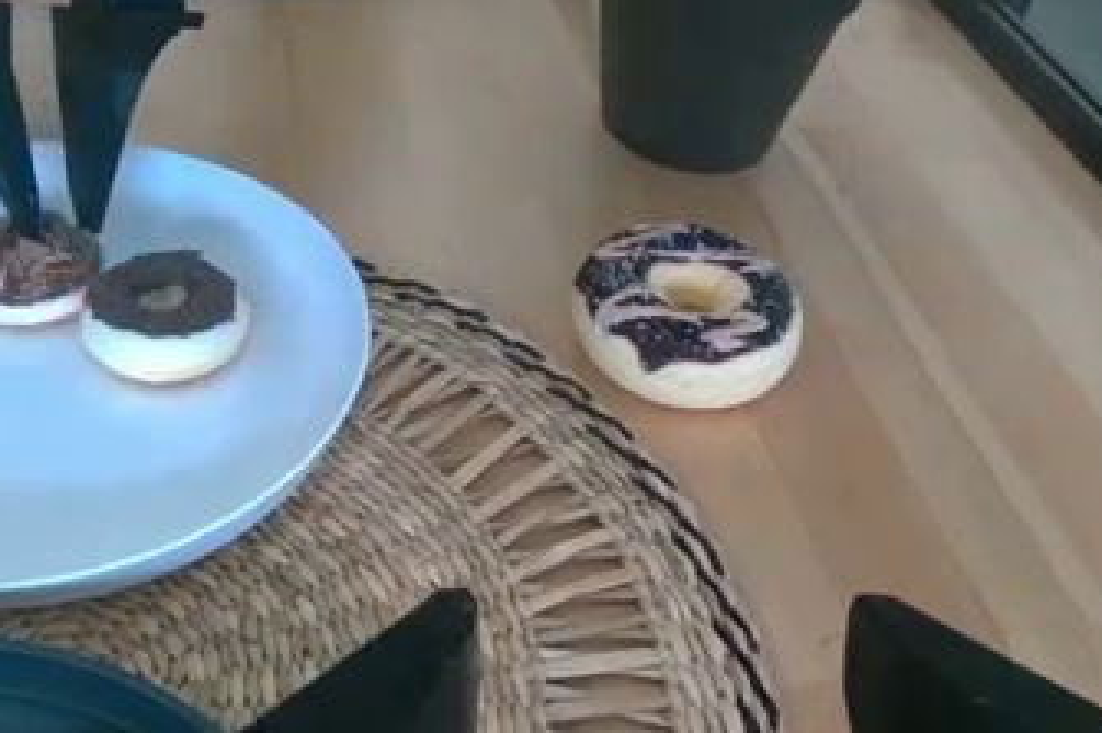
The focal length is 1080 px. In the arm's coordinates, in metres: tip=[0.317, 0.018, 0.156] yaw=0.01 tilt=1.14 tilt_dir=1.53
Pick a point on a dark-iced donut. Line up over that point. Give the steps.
Dark-iced donut: pixel (685, 310)
Spot straight below the gripper: below the image
Gap right in the image: about 0.043 m
Gap up in the image: about 0.242 m
Image right, in the arm's axes = (cos(yaw), sin(yaw)) = (cos(0.01), sin(0.01)) = (1.000, 0.010)
Image up, in the arm's axes = (-sin(yaw), cos(yaw)) = (-0.010, 1.000)
Move = gap right * image right + gap up * image up = 0.043 * (1.000, 0.010) + 0.242 * (-0.010, 1.000) = (0.041, 0.242) m
Goal = tip + move = (0.317, 0.018) + (0.041, 0.242) = (0.358, 0.260) m
Length of the move = sqrt(0.041^2 + 0.242^2) = 0.245 m
Lined up already (within 0.02 m)? 0.245 >= 0.02, so no
